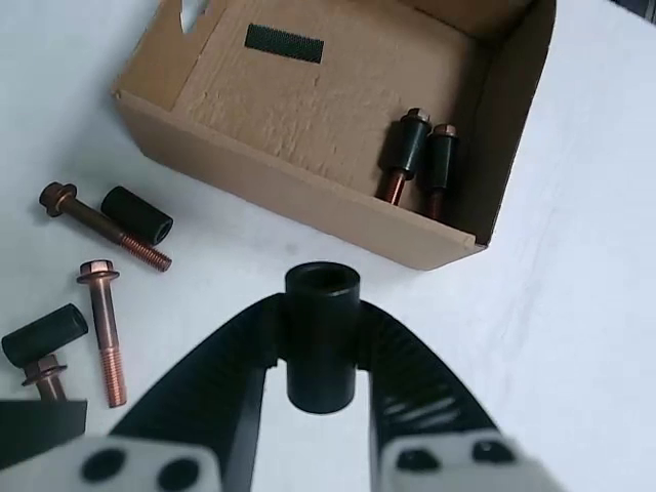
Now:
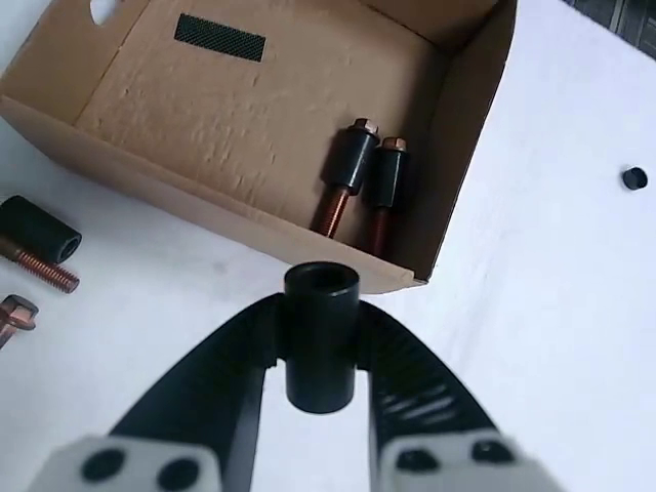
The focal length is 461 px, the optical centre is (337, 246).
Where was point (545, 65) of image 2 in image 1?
[584, 54]
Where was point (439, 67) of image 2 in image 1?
[482, 60]
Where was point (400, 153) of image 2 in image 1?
[450, 138]
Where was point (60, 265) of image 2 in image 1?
[156, 247]
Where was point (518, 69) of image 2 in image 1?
[557, 59]
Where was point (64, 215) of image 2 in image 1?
[157, 204]
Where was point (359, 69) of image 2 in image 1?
[408, 66]
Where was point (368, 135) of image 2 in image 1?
[421, 123]
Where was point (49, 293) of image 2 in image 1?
[147, 272]
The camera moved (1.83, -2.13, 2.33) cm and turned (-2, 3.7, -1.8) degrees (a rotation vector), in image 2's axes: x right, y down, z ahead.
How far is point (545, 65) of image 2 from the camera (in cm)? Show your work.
Same point in image 1: (584, 54)
Lens distortion: small
With the camera's turn undone = (584, 54) rotated by (2, -3.7, 1.8) degrees = (556, 49)
Disparity in y = 49 - 65 = -16 px
Pixels from centre = 49 - 246 = -197 px
Depth = (focal length × move down - pixels from centre × move ahead) / disparity = (461 × (-2.13) - (-197) × 2.33) / (-16) = (-981.93 - (-459.01)) / (-16) = -522.92 / (-16) = 32.7 cm
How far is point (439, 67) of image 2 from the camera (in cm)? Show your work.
Same point in image 1: (482, 60)
Lens distortion: small
With the camera's turn undone = (482, 60) rotated by (2, -3.7, 1.8) degrees = (458, 49)
Disparity in x = 458 - 439 = 19 px
Pixels from centre = 458 - 337 = 121 px
Depth = (focal length × move right - pixels from centre × move ahead) / disparity = (461 × 1.83 - 121 × 2.33) / 19 = (843.63 - 281.93) / 19 = 561.7 / 19 = 29.6 cm
